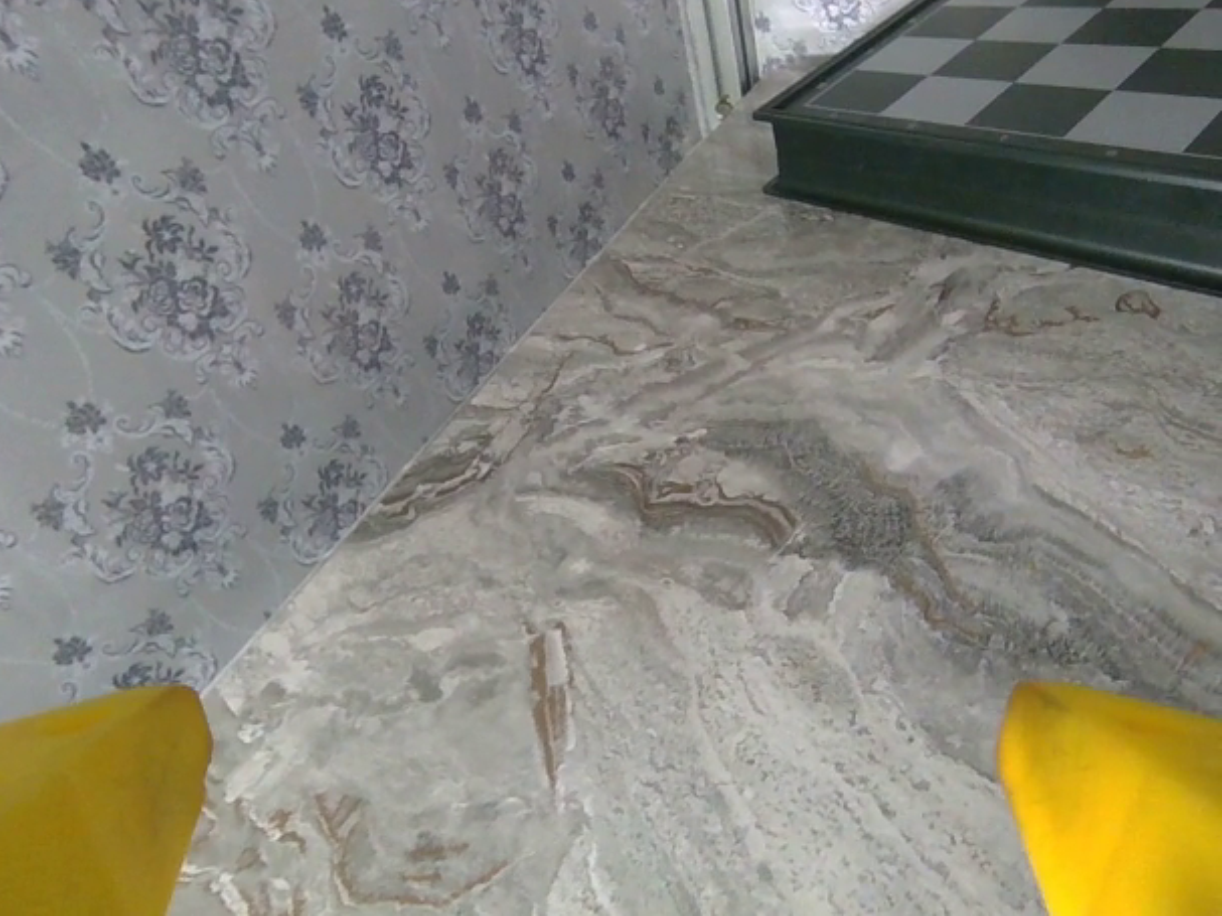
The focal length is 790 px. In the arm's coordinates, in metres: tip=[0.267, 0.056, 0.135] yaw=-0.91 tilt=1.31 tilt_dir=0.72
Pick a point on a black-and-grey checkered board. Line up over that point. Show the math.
Black-and-grey checkered board: pixel (1108, 61)
Where the gripper would land: below the image
Offset right in the image ≈ 0.208 m
Offset up in the image ≈ 0.305 m
Image right, in the arm's axes = (cos(yaw), sin(yaw)) = (cos(-0.91), sin(-0.91)) = (0.614, -0.790)
Image up, in the arm's axes = (-sin(yaw), cos(yaw)) = (0.790, 0.614)
Move = offset right * image right + offset up * image up = 0.208 * (0.614, -0.790) + 0.305 * (0.790, 0.614) = (0.369, 0.023) m
Goal = tip + move = (0.267, 0.056) + (0.369, 0.023) = (0.636, 0.079) m
Length of the move = sqrt(0.369^2 + 0.023^2) = 0.370 m
Lined up already (within 0.02 m)? 0.370 >= 0.02, so no
